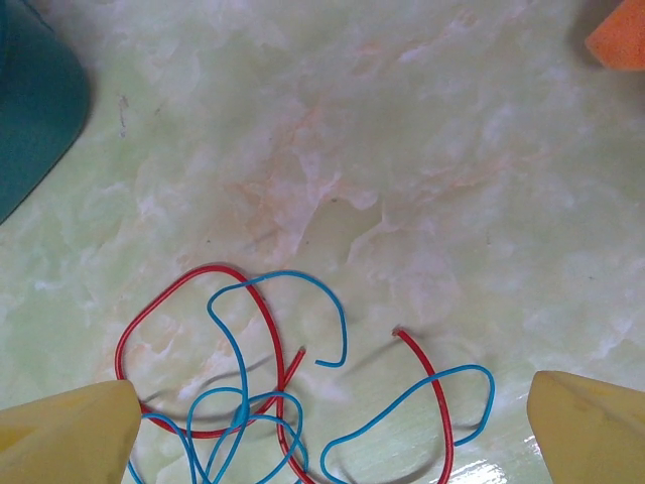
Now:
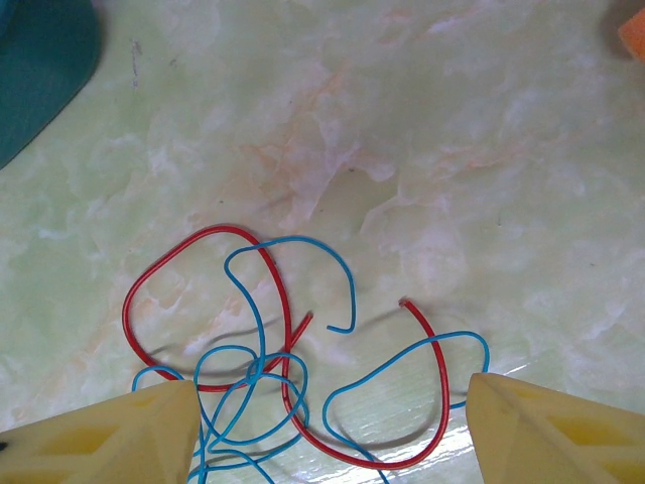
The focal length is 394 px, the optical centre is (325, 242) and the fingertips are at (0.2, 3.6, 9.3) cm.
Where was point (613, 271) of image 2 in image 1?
[614, 283]
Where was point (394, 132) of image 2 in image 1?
[374, 159]
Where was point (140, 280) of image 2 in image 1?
[132, 326]
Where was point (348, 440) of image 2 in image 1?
[350, 483]
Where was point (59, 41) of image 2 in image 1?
[49, 102]
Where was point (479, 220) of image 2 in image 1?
[467, 240]
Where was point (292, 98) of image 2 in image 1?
[272, 135]
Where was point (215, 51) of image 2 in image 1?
[196, 97]
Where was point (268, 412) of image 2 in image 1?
[265, 458]
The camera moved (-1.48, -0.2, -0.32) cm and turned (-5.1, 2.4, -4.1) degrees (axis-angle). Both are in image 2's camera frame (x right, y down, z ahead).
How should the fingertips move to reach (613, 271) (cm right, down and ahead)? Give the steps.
In image 1: (614, 283)
Lens distortion: small
Without the rotation = (614, 283) rotated by (5.1, -2.4, 4.1) degrees = (585, 266)
Disparity in x = 585 − 613 = -28 px
Pixels from centre = 585 − 325 = 260 px
Depth = (focal length × move right − pixels from centre × move ahead) ÷ disparity = (394 × (-1.48) − 260 × (-0.32)) ÷ (-28) = (-583.12 − (-83.2)) ÷ (-28) = -499.92 ÷ (-28) = 17.9 cm
Right of the camera ≈ 13.3 cm
Down from the camera ≈ 1.3 cm
Offset = (right, down, depth) − fingertips = (13.3, 1.3, 17.9) − (0.2, 3.6, 9.3) = (13.1, -2.3, 8.6) cm
If I closed now, would that point be between the fingertips? no
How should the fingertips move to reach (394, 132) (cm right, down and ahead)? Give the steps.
In image 1: (374, 159)
Lens distortion: small
Without the rotation = (374, 159) rotated by (5.1, -2.4, 4.1) degrees = (365, 125)
Disparity in x = 365 − 394 = -29 px
Pixels from centre = 365 − 325 = 40 px
Depth = (focal length × move right − pixels from centre × move ahead) ÷ disparity = (394 × (-1.48) − 40 × (-0.32)) ÷ (-29) = (-583.12 − (-12.8)) ÷ (-29) = -570.32 ÷ (-29) = 19.7 cm
Right of the camera = (x − centre x) × depth ÷ focal length = (394 − 325) × 19.7 ÷ 394 = 3.4 cm
Down from the camera = (y − centre y) × depth ÷ focal length = (132 − 242) × 19.7 ÷ 394 = -5.5 cm
Offset = (right, down, depth) − fingertips = (3.4, -5.5, 19.7) − (0.2, 3.6, 9.3) = (3.2, -9.1, 10.4) cm
If I closed now, would that point be between the fingertips? no
